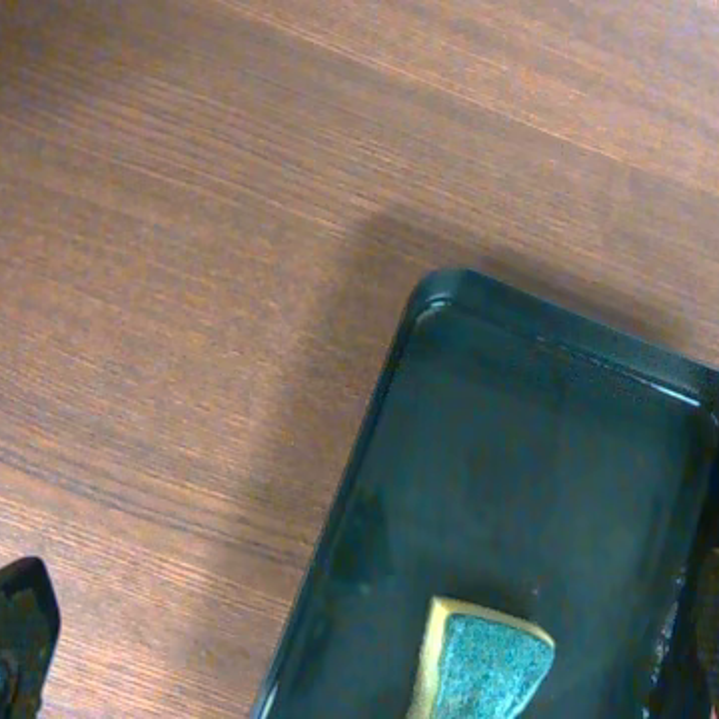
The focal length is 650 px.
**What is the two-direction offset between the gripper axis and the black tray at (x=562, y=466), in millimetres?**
Move 94 mm right and 121 mm down.

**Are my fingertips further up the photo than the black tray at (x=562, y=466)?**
No.

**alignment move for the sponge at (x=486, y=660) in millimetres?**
Approximately 47 mm right and 169 mm down.

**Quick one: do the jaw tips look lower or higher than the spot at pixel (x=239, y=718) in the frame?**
In the frame, the jaw tips appear higher than the spot at pixel (x=239, y=718).

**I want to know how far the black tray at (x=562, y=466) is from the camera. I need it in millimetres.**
The depth is 330 mm.

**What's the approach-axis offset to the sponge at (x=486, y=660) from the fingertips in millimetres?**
125 mm or so.

